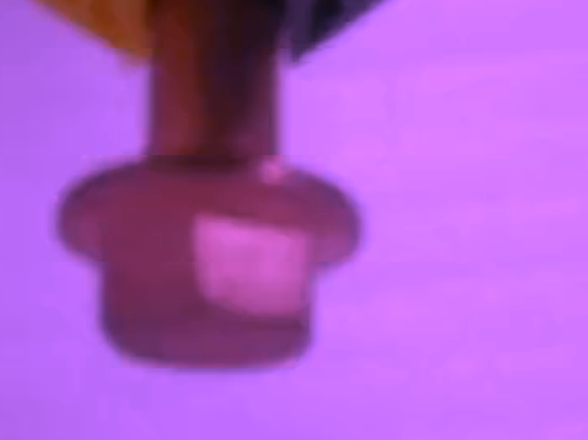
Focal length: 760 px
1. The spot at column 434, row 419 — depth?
28 centimetres
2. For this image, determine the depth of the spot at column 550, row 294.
28 centimetres
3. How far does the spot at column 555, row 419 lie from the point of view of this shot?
28 centimetres
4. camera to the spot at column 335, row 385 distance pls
28 centimetres
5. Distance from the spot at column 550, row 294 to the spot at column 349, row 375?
8 centimetres
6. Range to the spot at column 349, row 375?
28 centimetres
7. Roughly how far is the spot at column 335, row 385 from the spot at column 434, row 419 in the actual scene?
4 centimetres
